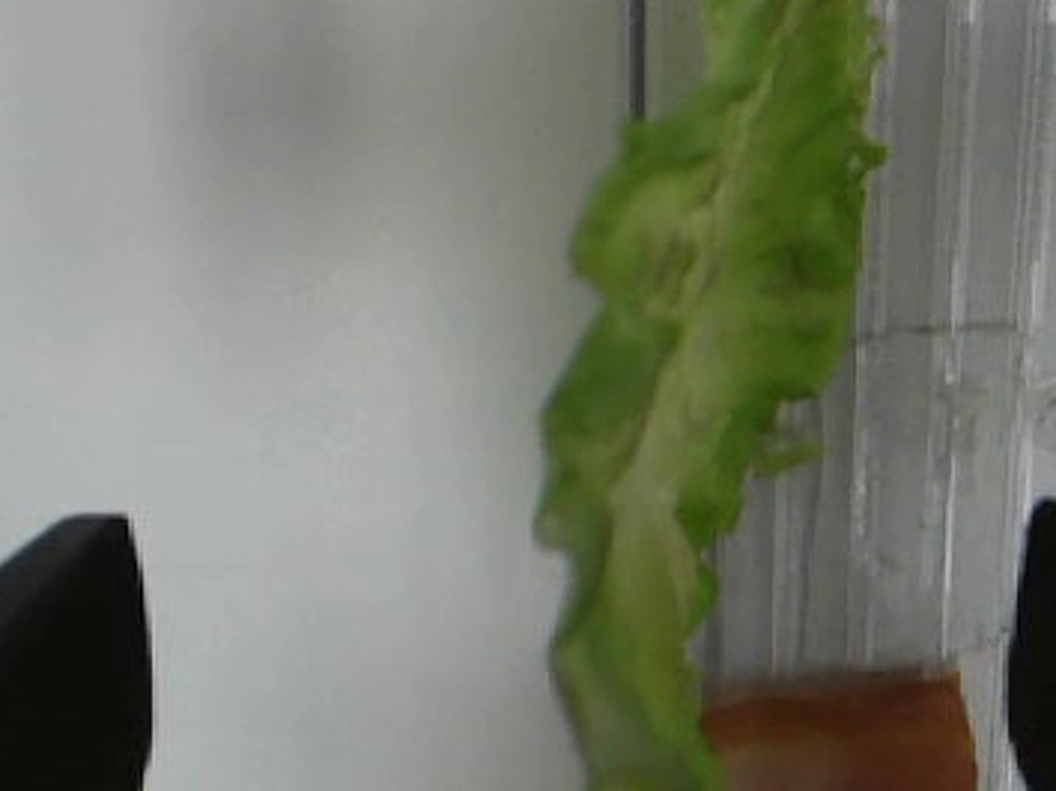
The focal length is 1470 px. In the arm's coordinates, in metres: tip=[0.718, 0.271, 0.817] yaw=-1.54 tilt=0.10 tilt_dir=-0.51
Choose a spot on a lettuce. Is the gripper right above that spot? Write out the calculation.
Lettuce: pixel (717, 350)
Going straight down, the gripper lands at: (532, 277)
Error right in the picture ≈ 0.024 m
Error up in the picture ≈ -0.005 m
Picture right, in the arm's axes = (cos(yaw), sin(yaw)) = (cos(-1.54), sin(-1.54)) = (0.031, -1.000)
Picture up, in the arm's axes = (-sin(yaw), cos(yaw)) = (1.000, 0.031)
Move = error right · picture right + error up · picture up = 0.024 · (0.031, -1.000) + (-0.005) · (1.000, 0.031) = (-0.004, -0.024) m
New position = tip + move = (0.718, 0.271) + (-0.004, -0.024) = (0.714, 0.247) m
Distance to move = √((-0.004)² + (-0.024)²) = 0.024 m
Lined up (within 0.02 m)? 0.024 ≥ 0.02, so no
